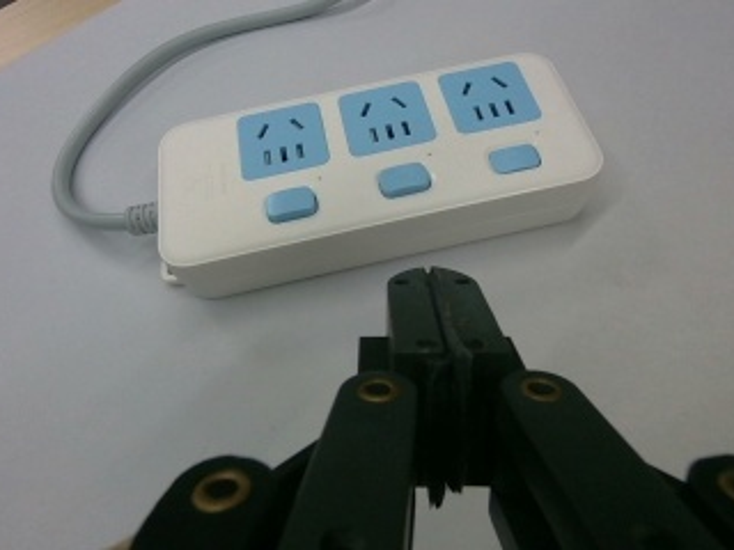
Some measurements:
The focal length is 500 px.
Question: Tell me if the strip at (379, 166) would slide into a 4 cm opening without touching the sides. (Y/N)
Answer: N

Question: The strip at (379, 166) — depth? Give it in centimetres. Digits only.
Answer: 18.8

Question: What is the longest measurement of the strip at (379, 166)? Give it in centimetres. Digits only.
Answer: 16.6

